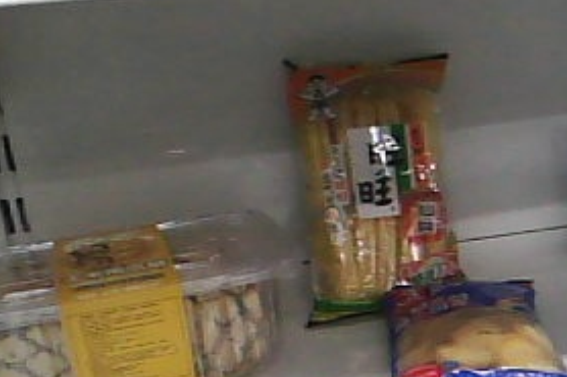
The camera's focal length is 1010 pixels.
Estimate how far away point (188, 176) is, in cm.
81.7
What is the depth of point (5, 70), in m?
0.75
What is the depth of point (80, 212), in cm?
80.0
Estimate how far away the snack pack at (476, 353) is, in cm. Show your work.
Real span ≈ 10.9 cm
Endpoints: (392, 353), (555, 353)
Span in the image = 555 − 392 = 163 px
Depth = focal length × real span ÷ span in the image = 1010 × 10.9 ÷ 163 = 67.5 cm
